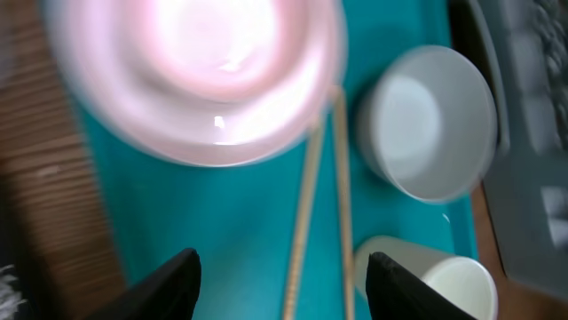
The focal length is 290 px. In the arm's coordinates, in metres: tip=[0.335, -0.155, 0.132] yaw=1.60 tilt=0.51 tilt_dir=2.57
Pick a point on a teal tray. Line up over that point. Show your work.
Teal tray: pixel (211, 210)
Going straight down, the gripper lands at: (230, 196)
Offset right in the image ≈ -0.014 m
Offset up in the image ≈ -0.011 m
Image right, in the arm's axes = (cos(yaw), sin(yaw)) = (cos(1.60), sin(1.60)) = (-0.029, 1.000)
Image up, in the arm's axes = (-sin(yaw), cos(yaw)) = (-1.000, -0.029)
Move = offset right × image right + offset up × image up = -0.014 × (-0.029, 1.000) + (-0.011) × (-1.000, -0.029) = (0.011, -0.014) m
Target = tip + move = (0.335, -0.155) + (0.011, -0.014) = (0.346, -0.169) m
Length of the move = √(0.011² + (-0.014)²) = 0.018 m
Lined up before the move (within 0.02 m)? 0.018 < 0.02, so yes
